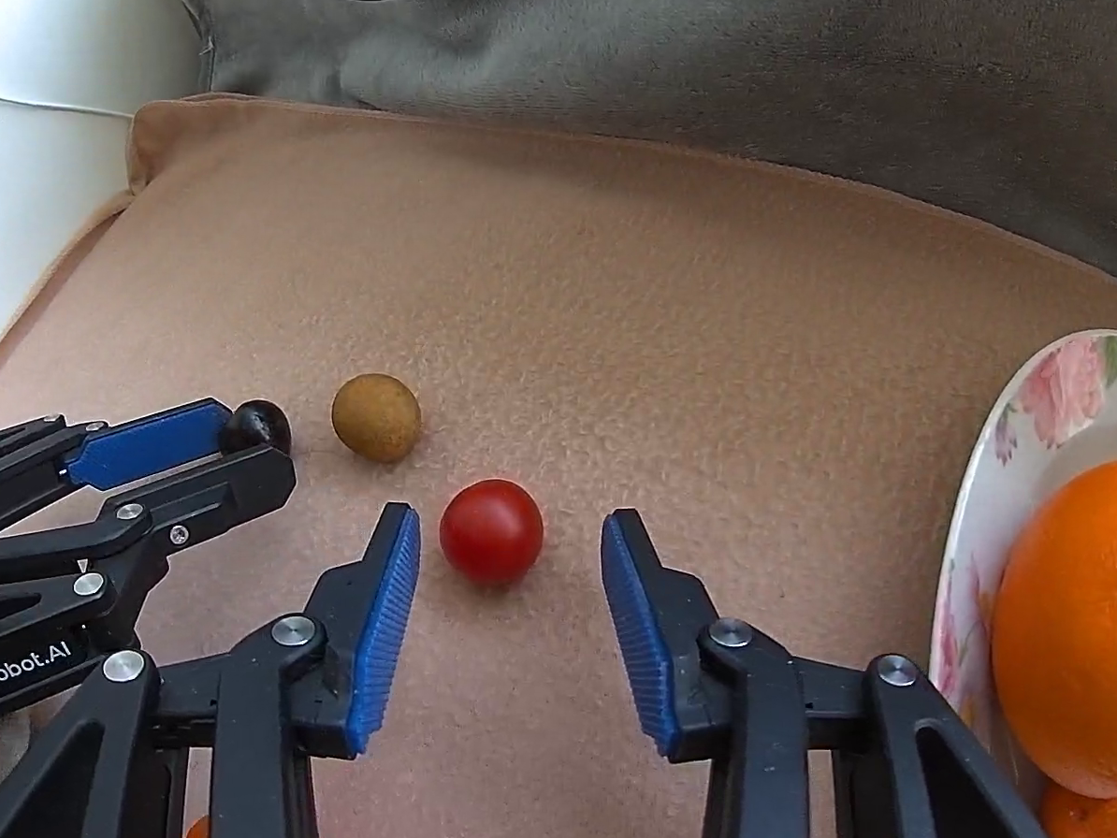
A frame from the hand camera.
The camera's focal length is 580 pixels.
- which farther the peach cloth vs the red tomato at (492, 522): The peach cloth
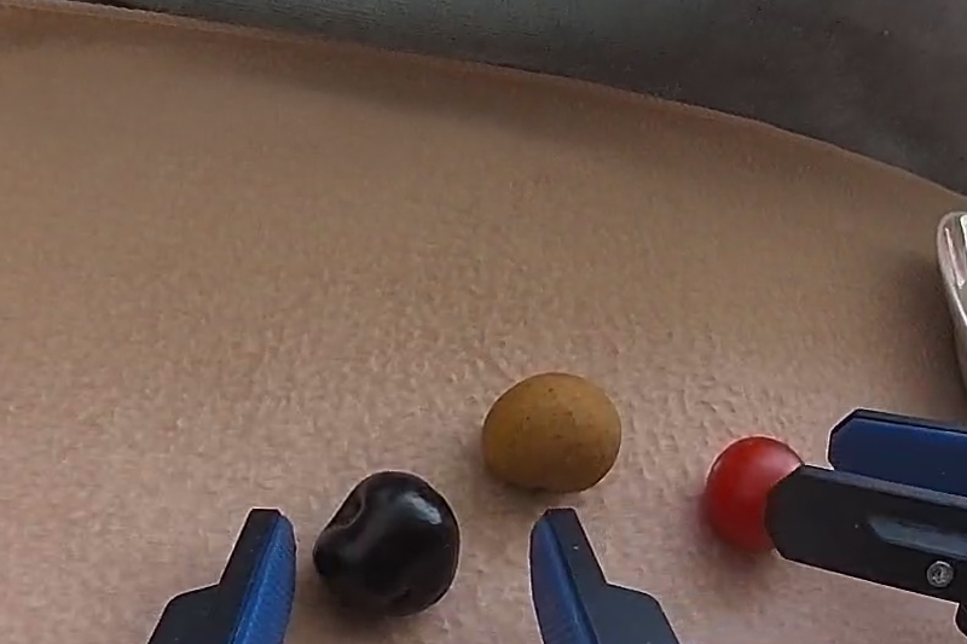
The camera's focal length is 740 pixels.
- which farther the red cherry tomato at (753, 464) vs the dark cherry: The red cherry tomato
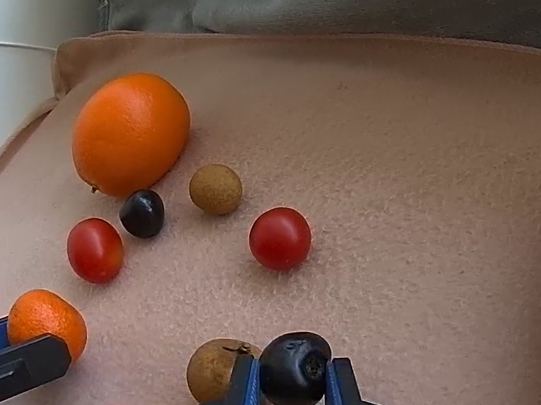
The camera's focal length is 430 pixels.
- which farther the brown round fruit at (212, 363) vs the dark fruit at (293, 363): The brown round fruit
